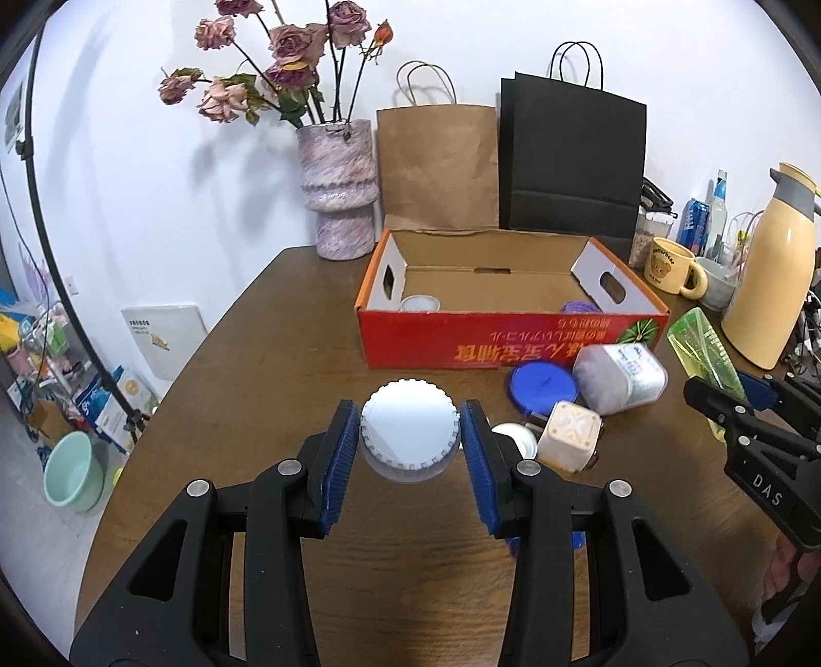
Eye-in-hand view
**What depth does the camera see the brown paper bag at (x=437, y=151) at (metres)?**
Depth: 0.46 m.

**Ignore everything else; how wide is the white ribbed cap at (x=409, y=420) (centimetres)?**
Something like 3 cm.

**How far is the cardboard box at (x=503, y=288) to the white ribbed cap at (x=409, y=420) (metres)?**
It's about 0.36 m.

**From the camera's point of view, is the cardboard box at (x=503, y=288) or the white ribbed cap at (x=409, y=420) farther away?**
The cardboard box is farther.

